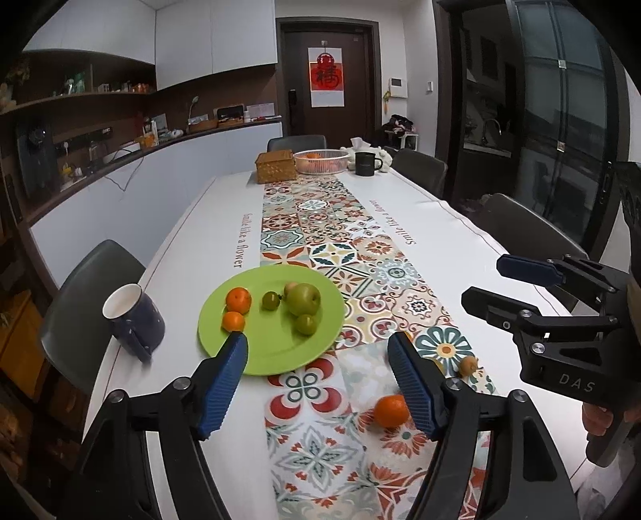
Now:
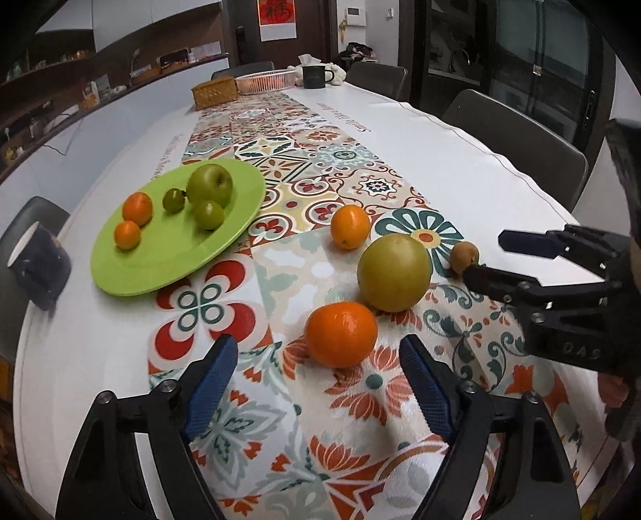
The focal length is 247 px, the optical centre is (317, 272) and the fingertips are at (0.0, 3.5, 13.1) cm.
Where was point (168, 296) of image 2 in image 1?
[278, 377]
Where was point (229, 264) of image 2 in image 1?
[321, 361]
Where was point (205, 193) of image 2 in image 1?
[304, 308]
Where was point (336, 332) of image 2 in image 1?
[390, 409]
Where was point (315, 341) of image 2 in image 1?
[378, 413]
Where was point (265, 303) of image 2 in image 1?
[347, 389]
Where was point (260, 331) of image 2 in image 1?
[344, 406]
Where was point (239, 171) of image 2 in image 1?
[321, 285]
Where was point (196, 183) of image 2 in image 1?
[297, 299]
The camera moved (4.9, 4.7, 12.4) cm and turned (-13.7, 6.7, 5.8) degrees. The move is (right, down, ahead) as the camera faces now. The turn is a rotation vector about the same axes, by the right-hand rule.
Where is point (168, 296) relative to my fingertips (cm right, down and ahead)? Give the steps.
Match in image 1: (278, 377)
Lens distortion: too large to triangulate
Estimated depth ≈ 17.7 cm
Right of the camera ≈ -12.3 cm
Down from the camera ≈ 2.0 cm
From the fingertips = (right, down, depth) − fingertips = (-12.3, 2.0, 17.7) − (0.0, 3.5, 13.1) = (-12.3, -1.5, 4.6) cm
Between the fingers? no
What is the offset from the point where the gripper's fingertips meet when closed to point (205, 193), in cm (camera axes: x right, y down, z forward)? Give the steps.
Match in image 1: (304, 308)
Lens distortion: too large to triangulate
Estimated depth ≈ 20.6 cm
Right of the camera ≈ -10.5 cm
Down from the camera ≈ -7.4 cm
From the fingertips = (right, down, depth) − fingertips = (-10.5, -7.4, 20.6) − (0.0, 3.5, 13.1) = (-10.5, -10.9, 7.5) cm
Between the fingers? no
